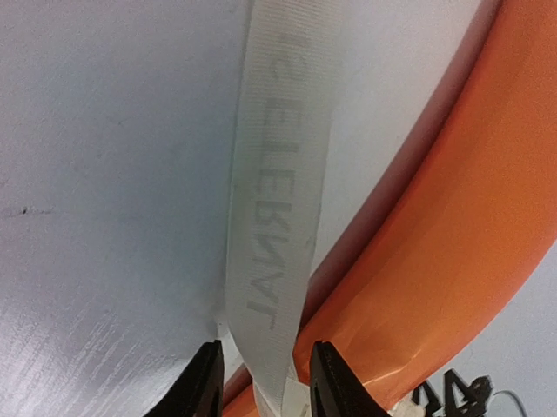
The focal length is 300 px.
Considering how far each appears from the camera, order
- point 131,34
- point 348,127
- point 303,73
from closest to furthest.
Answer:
point 131,34 → point 303,73 → point 348,127

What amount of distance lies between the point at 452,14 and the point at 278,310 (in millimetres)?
139

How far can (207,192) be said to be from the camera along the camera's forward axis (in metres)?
0.069

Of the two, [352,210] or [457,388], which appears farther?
[457,388]

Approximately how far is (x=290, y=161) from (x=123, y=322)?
6.4 cm

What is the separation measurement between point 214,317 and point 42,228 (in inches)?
2.41

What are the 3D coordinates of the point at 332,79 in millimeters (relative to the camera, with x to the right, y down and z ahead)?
(16, -32, 72)

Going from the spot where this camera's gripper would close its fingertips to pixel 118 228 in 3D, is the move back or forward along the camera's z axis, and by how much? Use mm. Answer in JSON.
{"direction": "back", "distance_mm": 34}

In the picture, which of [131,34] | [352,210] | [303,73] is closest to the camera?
[131,34]

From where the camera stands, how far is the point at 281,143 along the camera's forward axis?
0.234ft

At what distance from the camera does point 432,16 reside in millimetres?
89

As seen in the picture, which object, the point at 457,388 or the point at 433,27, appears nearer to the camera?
the point at 433,27

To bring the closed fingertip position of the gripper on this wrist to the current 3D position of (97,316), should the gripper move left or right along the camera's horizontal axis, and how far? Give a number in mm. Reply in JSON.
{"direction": "left", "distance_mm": 46}

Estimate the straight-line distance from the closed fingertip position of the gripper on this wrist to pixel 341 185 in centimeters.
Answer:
6.2

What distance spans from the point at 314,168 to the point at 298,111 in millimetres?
18

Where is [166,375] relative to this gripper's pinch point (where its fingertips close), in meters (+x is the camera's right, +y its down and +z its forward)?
(-0.039, 0.012, -0.001)

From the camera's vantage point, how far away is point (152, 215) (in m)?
0.063

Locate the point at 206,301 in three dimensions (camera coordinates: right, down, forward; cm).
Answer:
(-2.0, 3.0, 8.6)

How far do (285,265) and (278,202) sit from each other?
19 millimetres

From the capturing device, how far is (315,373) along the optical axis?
3.01 inches

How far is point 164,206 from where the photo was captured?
64 millimetres

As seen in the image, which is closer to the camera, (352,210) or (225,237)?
(225,237)

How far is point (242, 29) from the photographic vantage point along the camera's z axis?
5.3 centimetres

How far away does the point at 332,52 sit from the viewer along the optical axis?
0.221 ft

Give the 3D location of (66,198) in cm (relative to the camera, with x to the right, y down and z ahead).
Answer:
(-4.1, -0.1, 5.0)

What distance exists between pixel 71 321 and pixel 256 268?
0.177ft

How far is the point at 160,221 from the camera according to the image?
6.5 centimetres
